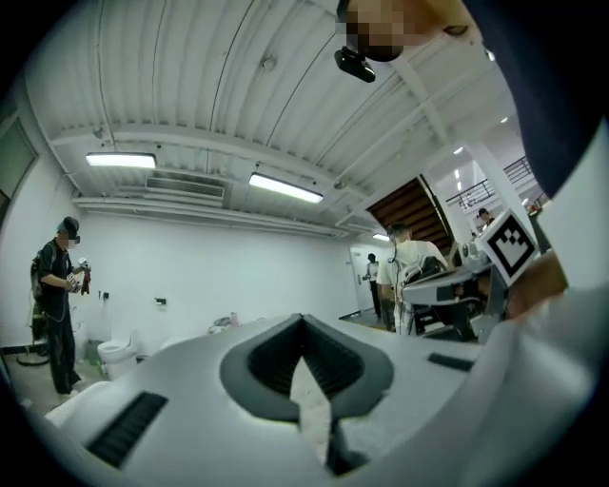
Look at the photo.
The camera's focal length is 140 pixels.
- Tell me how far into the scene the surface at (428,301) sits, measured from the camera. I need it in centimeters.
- 14.4cm
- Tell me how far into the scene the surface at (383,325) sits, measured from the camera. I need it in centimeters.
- 233.8cm
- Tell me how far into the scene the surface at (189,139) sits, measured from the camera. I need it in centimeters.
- 109.3cm
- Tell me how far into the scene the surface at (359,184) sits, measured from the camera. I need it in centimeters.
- 255.4cm
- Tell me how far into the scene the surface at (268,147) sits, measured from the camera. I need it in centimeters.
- 161.0cm
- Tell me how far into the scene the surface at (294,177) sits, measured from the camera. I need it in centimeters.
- 223.5cm
